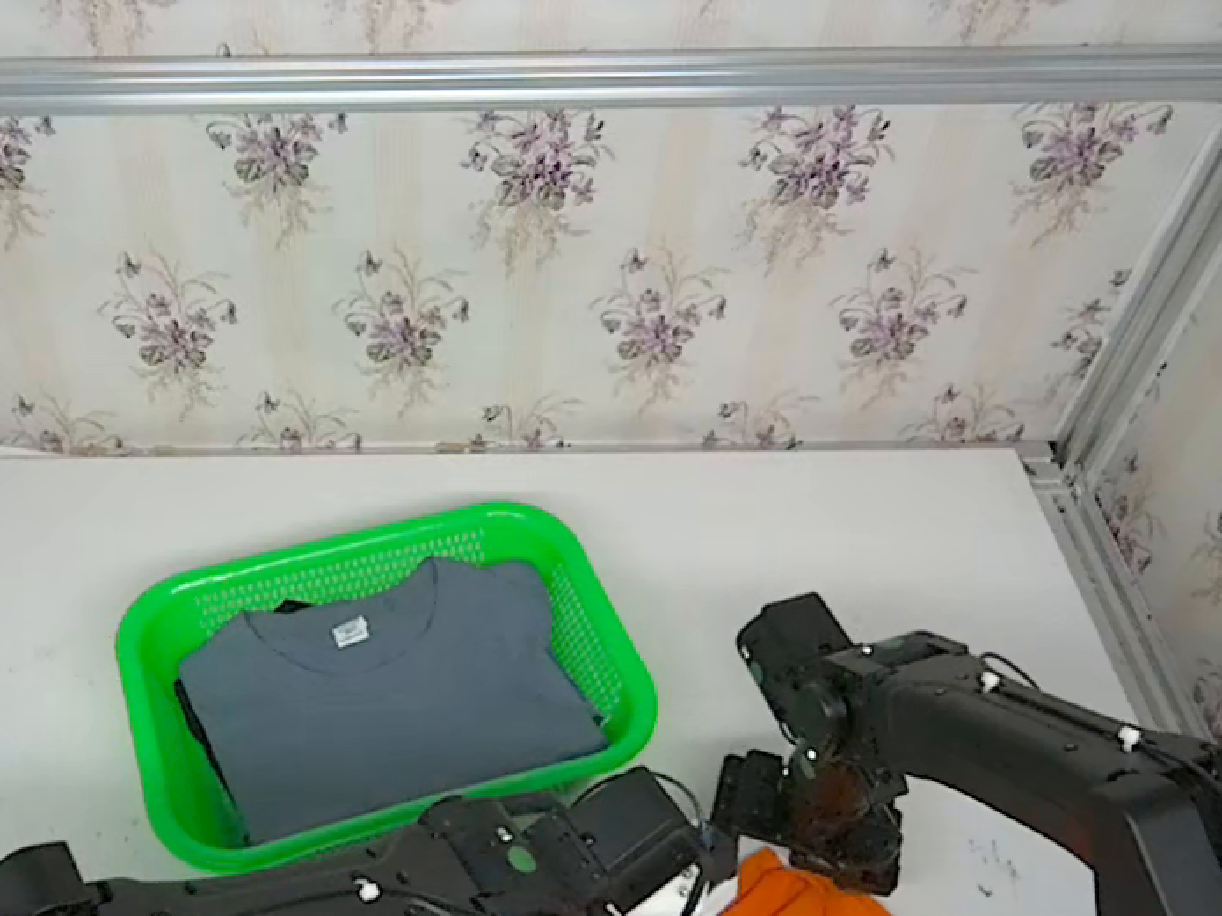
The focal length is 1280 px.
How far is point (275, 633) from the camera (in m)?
1.036
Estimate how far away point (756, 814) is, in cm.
86.6
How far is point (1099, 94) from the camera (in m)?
0.990
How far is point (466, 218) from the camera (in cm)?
109.1
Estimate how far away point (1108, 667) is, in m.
1.091
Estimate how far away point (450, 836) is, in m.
0.604
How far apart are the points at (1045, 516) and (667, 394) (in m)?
0.367
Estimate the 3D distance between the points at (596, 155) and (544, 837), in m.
0.620
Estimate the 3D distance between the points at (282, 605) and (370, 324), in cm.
29.0
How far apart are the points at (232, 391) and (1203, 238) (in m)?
0.847
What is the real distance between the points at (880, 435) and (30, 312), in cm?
81.7
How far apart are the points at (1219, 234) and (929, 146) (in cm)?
25.2
